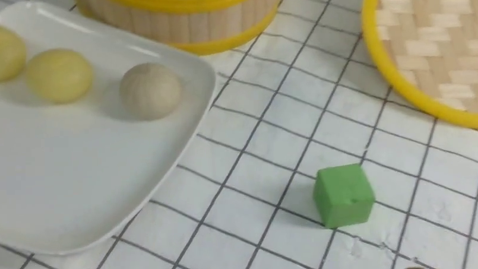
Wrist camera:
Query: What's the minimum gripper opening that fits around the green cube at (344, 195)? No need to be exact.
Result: approximately 4 centimeters
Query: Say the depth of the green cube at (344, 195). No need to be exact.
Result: approximately 38 centimeters
